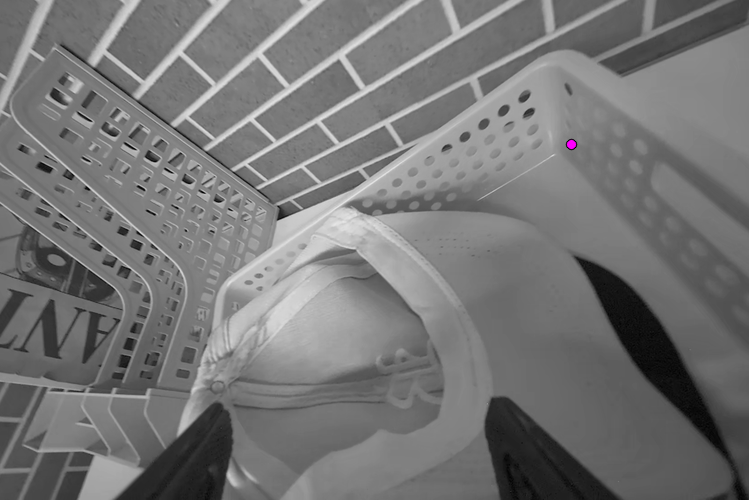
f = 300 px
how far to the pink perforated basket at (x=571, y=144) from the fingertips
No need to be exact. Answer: roughly 10 inches
